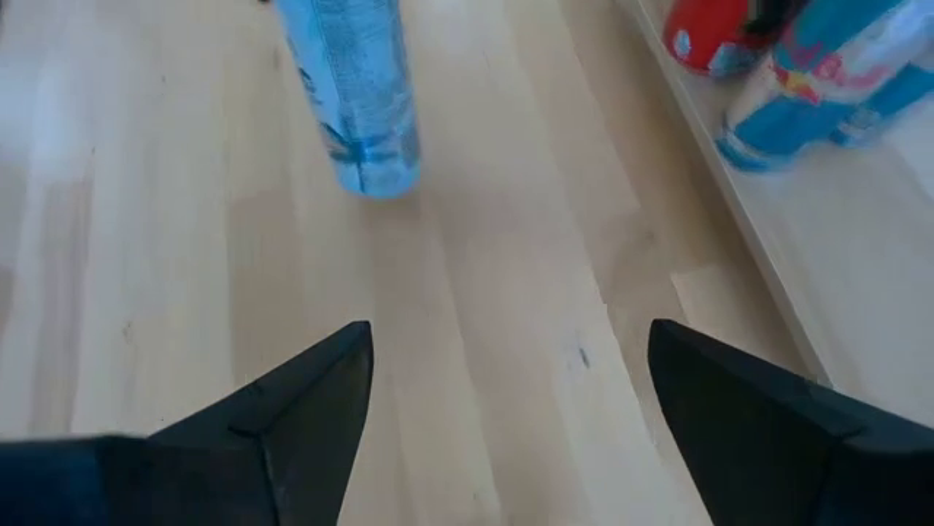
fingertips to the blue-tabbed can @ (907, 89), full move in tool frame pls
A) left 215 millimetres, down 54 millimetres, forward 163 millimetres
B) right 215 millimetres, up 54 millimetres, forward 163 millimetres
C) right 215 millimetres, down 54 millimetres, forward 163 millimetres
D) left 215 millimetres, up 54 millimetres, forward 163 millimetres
B
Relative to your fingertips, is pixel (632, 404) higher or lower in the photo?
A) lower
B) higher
A
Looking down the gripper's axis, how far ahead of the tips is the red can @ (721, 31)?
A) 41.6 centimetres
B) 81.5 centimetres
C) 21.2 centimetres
C
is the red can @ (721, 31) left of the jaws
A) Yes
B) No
B
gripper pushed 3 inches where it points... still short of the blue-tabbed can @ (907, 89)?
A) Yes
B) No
A
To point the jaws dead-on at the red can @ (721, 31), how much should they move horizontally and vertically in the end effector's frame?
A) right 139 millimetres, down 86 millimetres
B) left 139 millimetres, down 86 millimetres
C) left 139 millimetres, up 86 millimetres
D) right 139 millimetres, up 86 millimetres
D
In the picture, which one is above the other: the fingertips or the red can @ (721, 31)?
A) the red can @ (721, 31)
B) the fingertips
A
